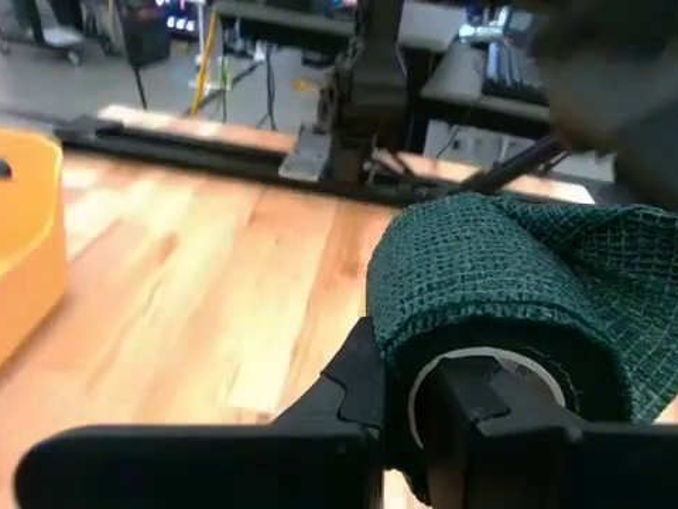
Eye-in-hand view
From the camera's viewpoint, the farther of point <54, 161> and point <584, 136> is point <54, 161>.
Along the camera's viewing axis, point <393, 194> is 57.4 centimeters out.
Of point <143, 321> and point <286, 280>, the one with the larger depth is point <286, 280>.
